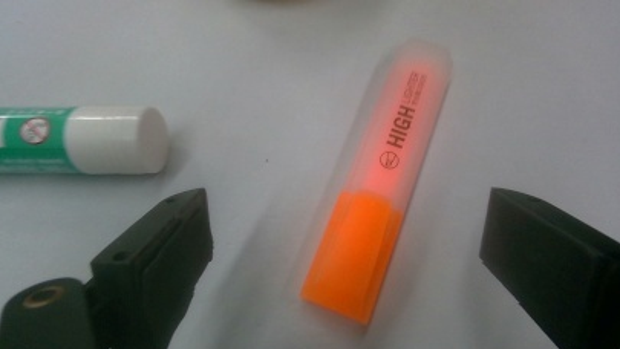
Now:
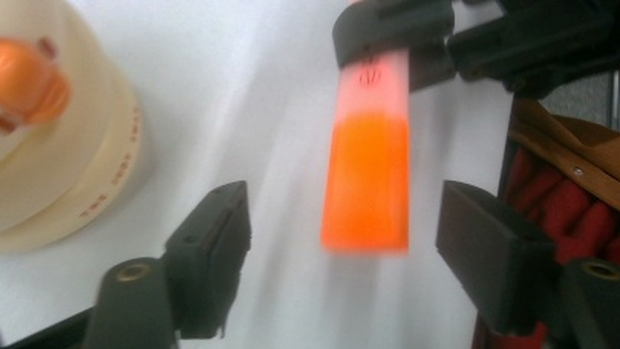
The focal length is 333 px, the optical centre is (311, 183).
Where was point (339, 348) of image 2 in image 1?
[553, 144]
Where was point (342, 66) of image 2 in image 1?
moved
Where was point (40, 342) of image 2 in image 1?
on the gripper
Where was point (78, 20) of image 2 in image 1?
out of view
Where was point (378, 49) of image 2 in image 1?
moved
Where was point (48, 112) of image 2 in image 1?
out of view
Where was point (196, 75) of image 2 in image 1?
out of view
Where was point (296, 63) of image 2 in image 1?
out of view
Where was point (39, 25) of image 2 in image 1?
out of view
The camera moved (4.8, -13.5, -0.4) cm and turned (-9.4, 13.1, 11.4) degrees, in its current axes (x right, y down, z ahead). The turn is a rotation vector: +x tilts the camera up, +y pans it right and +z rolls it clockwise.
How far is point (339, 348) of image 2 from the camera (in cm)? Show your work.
Same point in image 1: (553, 144)
Lens distortion: small
Corrected for the turn = (553, 144) rotated by (9.4, -13.1, -11.4) degrees = (443, 59)
Parallax in y = 59 - 348 = -289 px
Pixels from centre = 59 - 183 = -124 px
Depth = (focal length * move down - pixels from centre * move ahead) / parallax = (333 * (-13.5) - (-124) * (-0.4)) / (-289) = (-4495.5 - 49.6) / (-289) = -4545.1 / (-289) = 15.7 cm
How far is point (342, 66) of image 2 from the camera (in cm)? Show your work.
Same point in image 1: it moved, so can't triangulate
Estimated depth ≈ 12.1 cm
